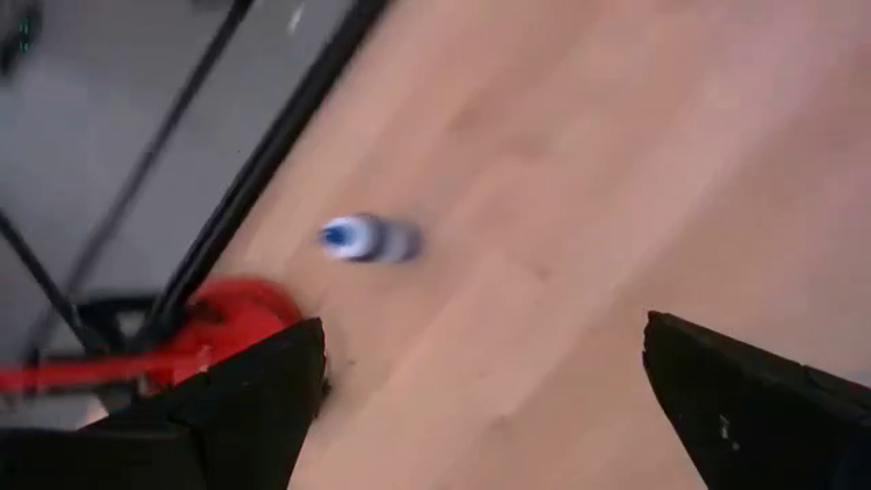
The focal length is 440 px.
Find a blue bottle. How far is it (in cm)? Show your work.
Location: (368, 238)
Endpoints: (370, 215), (370, 262)
Size in the image = 262 - 215 = 47 px
Real size: about 3.4 cm
Depth = focal length * real size / size in the image = 440 * 3.4 / 47 = 31.8 cm
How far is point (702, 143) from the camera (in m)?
0.304
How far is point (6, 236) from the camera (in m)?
1.897
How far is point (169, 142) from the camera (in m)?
1.501
